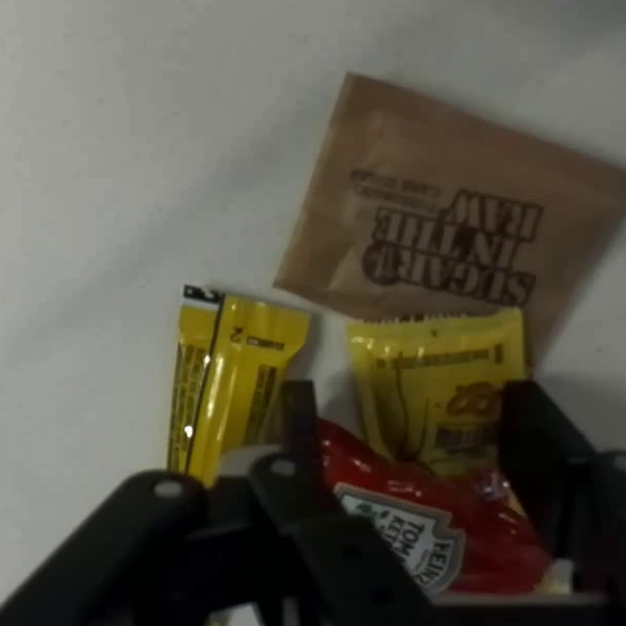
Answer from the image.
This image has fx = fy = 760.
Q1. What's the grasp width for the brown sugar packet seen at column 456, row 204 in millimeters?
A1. Maybe 43 millimetres.

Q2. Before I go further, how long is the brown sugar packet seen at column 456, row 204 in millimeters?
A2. Roughly 64 millimetres at its longest.

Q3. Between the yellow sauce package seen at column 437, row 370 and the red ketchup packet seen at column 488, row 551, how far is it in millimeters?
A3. roughly 46 millimetres

